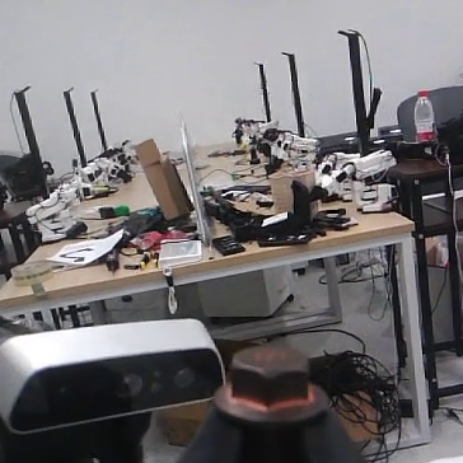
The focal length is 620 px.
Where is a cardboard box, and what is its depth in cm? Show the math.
Location: (163, 178)
Opposite edges: (146, 141), (180, 215)
Size in pixels = sqrt((180 - 146)^2 + (215 - 141)^2) = 81 px
Real size: about 27.2 cm
Distance from the camera = focal length * real size / size in pixels = 620 * 27.2 / 81 = 208.2 cm
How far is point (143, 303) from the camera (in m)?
3.46
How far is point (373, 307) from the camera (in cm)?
311.9
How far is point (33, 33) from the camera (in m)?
4.09
